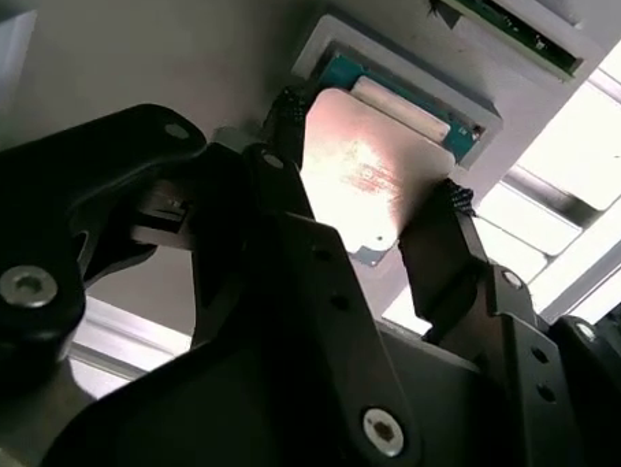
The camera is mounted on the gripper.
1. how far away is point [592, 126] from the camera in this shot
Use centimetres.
16.5 cm or so.
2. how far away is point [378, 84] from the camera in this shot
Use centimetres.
13.4 cm or so.
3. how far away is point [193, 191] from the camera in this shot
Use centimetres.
10.6 cm or so.
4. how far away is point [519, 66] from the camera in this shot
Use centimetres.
14.3 cm or so.
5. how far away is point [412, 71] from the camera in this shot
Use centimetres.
13.8 cm or so.
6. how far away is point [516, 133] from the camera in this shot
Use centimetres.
15.9 cm or so.
